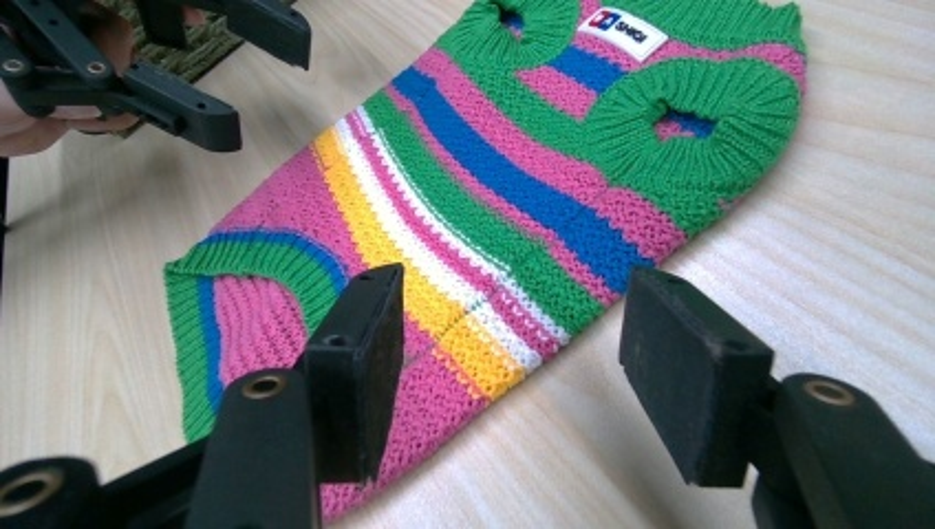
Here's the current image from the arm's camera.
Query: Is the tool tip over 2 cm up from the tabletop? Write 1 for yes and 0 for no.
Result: 1
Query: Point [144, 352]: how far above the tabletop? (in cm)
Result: Its height is 0.0 cm.
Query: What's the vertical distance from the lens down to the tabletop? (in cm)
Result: The camera is at 14.1 cm.
